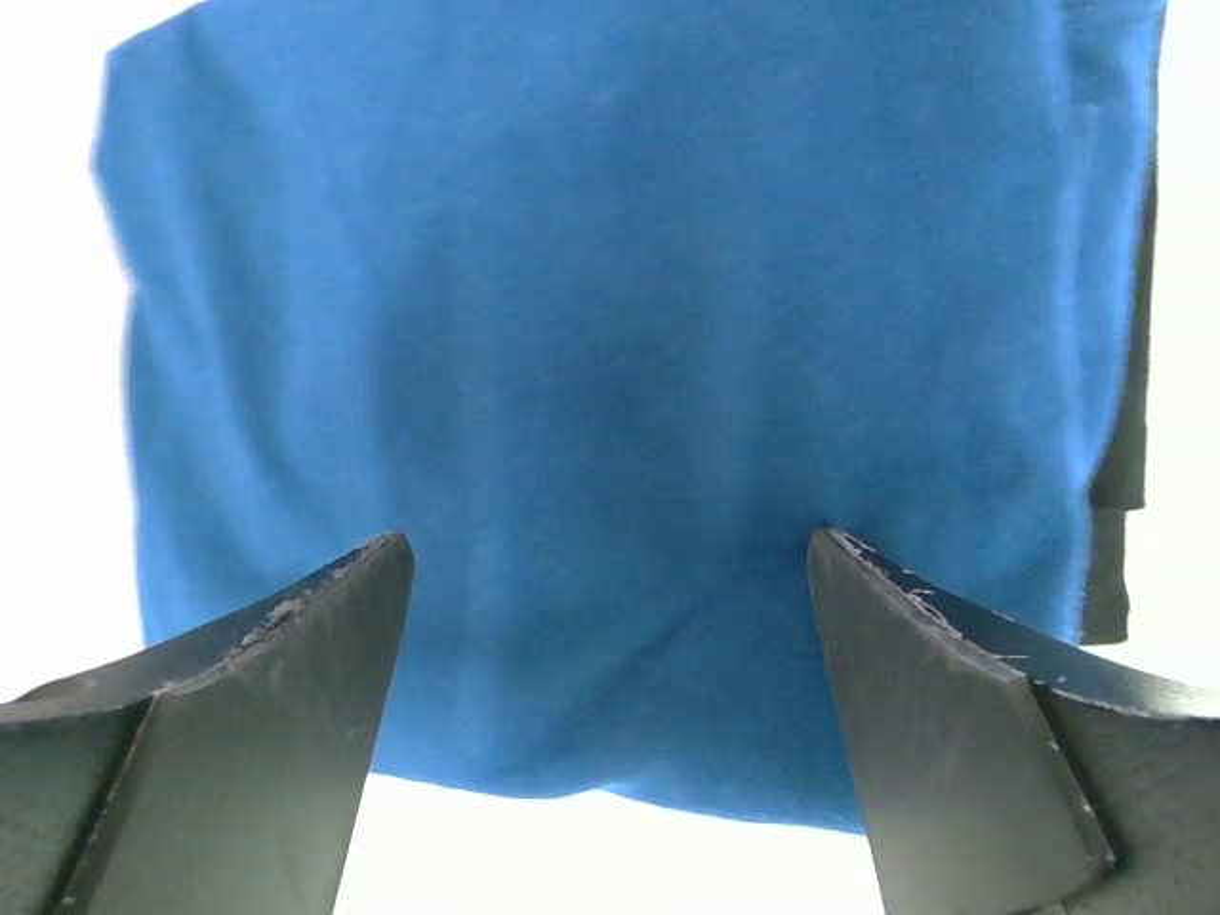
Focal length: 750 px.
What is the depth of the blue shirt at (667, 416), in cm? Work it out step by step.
True span ≈ 23.5 cm
Endpoints: (128, 416), (1114, 416)
Apparent span = 1114 - 128 = 986 px
Distance from the camera = focal length × true span / apparent span = 750 × 23.5 / 986 = 17.9 cm
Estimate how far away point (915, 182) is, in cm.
15.0
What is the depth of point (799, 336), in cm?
15.6
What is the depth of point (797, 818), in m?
0.157
